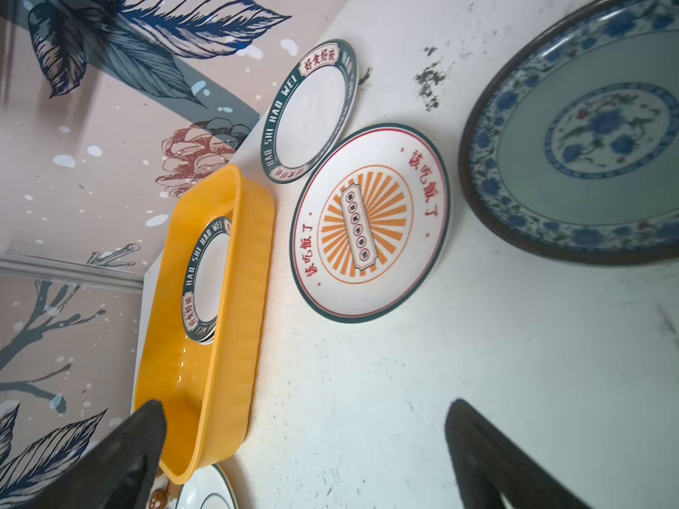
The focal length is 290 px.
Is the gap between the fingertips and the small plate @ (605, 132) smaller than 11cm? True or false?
false
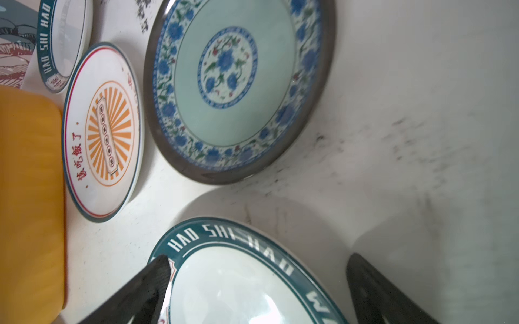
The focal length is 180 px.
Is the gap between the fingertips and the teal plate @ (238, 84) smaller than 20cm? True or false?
true
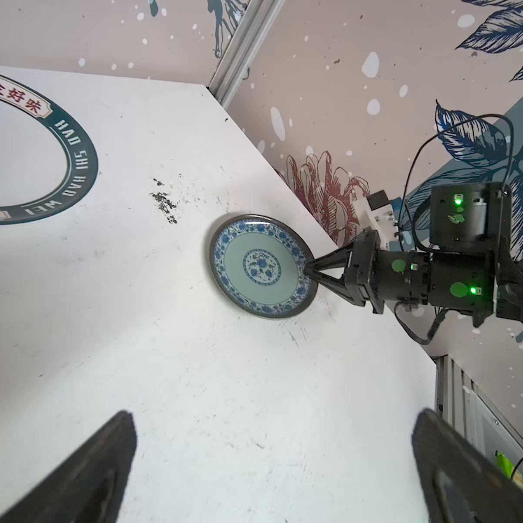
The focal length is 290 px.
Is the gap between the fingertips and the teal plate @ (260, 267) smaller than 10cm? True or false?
false
